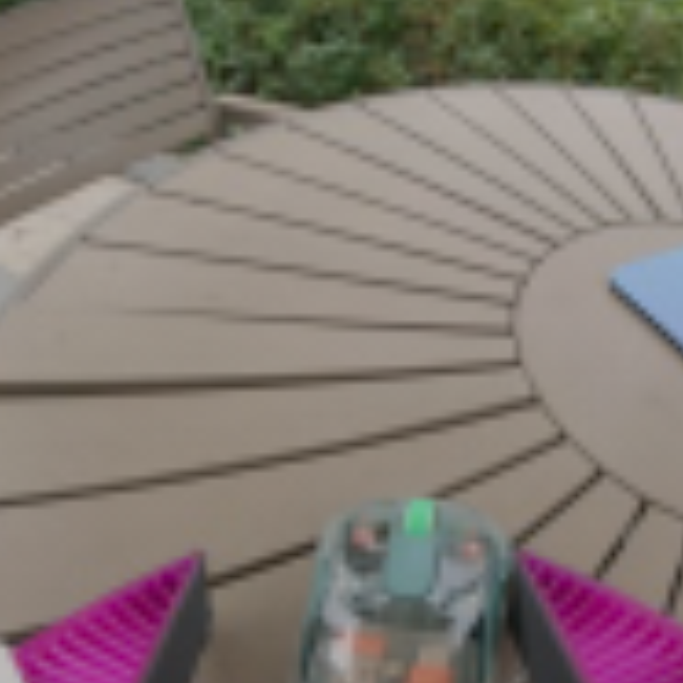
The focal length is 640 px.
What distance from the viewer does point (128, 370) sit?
0.29m

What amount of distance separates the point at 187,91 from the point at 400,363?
794 mm

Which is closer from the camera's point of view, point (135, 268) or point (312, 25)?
point (135, 268)

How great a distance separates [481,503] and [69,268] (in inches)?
10.92

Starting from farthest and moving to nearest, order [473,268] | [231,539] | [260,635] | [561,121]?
[561,121], [473,268], [231,539], [260,635]

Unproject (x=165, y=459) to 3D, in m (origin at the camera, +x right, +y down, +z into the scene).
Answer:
(-0.072, 0.048, 0.251)

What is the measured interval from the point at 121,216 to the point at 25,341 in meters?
0.13

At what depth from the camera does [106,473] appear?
245mm

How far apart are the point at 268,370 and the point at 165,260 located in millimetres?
121

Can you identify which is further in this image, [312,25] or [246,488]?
[312,25]

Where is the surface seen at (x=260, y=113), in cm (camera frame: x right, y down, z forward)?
(-12.2, -33.9, 91.5)

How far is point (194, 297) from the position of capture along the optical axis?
13.24 inches

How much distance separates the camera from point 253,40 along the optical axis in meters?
2.12

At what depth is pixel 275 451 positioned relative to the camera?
0.25m

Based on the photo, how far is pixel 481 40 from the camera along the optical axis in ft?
5.53

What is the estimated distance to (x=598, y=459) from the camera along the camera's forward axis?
0.24m

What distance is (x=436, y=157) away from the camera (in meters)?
0.46

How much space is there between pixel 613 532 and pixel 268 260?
0.772 feet

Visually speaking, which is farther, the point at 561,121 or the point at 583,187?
the point at 561,121

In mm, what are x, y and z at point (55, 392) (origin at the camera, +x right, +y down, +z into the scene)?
(-139, 26, 290)

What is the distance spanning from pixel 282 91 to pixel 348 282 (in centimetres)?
198.0

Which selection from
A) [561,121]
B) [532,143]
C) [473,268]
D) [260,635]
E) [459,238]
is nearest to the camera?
[260,635]

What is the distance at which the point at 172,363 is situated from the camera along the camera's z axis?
297 mm
